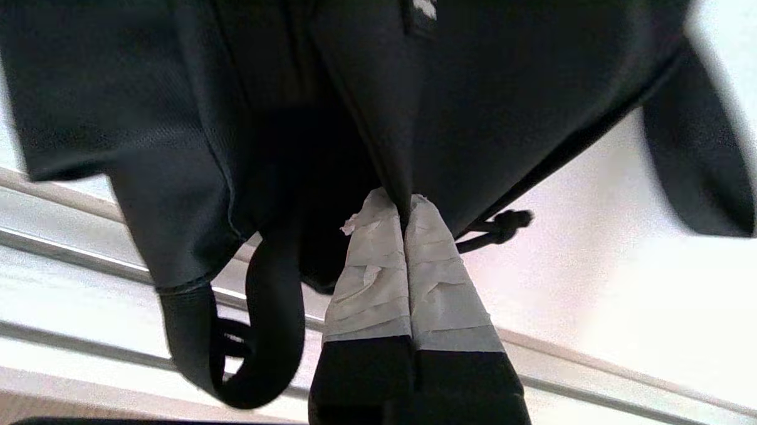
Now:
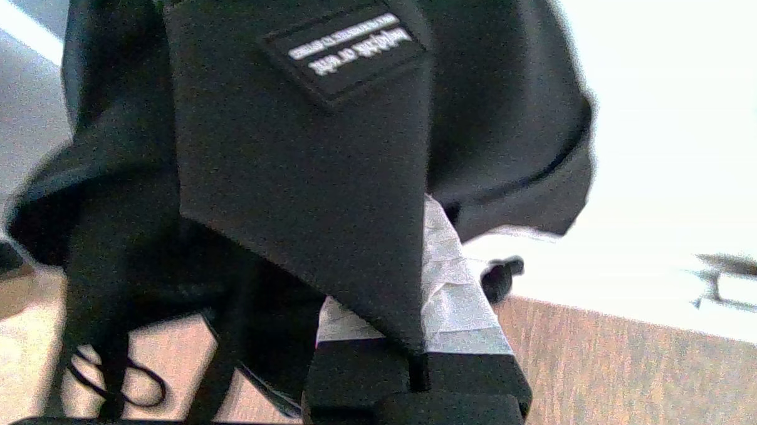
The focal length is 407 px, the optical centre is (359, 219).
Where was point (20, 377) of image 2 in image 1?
out of view
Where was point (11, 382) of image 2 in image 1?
out of view
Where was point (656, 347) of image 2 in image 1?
out of view
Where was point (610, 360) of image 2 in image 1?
out of view
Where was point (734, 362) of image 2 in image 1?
out of view
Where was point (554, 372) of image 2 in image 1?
out of view
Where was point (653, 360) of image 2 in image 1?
out of view
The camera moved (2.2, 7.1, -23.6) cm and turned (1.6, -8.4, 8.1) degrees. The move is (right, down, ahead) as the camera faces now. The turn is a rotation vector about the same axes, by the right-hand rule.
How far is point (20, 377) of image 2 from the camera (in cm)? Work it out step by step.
Match in image 1: out of view, so can't triangulate
Depth ≈ 44.9 cm
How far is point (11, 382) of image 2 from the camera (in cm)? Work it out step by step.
Match in image 1: out of view, so can't triangulate
Depth ≈ 44.7 cm
